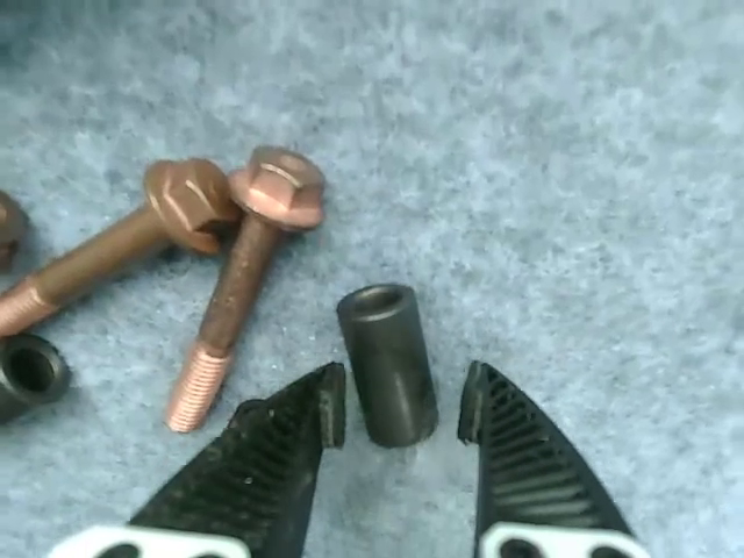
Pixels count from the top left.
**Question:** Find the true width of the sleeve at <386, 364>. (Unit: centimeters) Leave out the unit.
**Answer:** 1.6

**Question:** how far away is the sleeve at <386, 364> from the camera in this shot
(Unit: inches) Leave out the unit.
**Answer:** 4.2

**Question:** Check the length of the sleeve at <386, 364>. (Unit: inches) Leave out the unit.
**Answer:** 1.4

